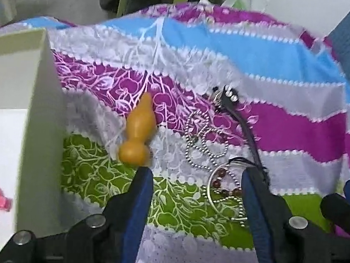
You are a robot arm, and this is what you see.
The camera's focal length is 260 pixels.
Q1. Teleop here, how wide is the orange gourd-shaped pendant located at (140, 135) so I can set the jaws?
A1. It measures about 1.1in.

